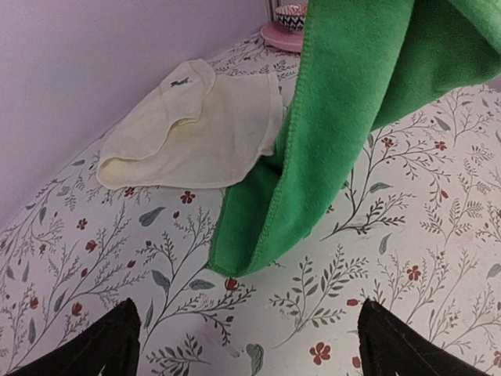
- Compute the distance along the gripper's forward axis from the finger tips to the cream towel at pixel column 199, row 132. A rough figure will do. Don't use digits.
- Two hundred seventy-eight millimetres.
- Determine the lateral and vertical displacement of the end effector required to align it with the cream towel at pixel column 199, row 132 in the tool frame. A rough figure will do. Don't use digits.
- Left sixty-six millimetres, up zero millimetres.
